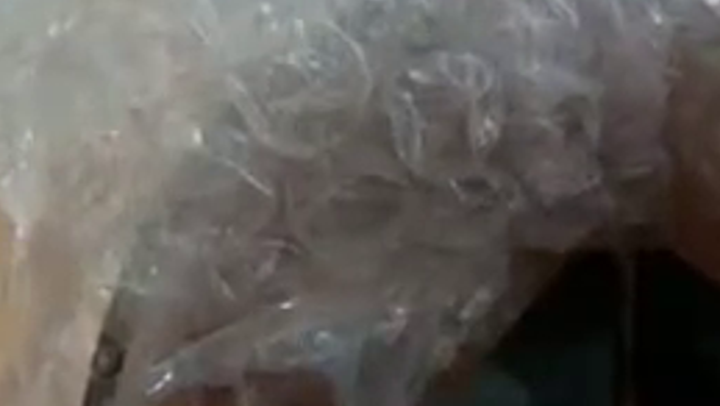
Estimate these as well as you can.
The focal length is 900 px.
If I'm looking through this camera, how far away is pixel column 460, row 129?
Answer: About 4.1 inches
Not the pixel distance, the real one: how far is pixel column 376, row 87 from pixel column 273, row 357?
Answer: About 1.3 inches
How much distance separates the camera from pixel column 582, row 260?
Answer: About 3.8 inches
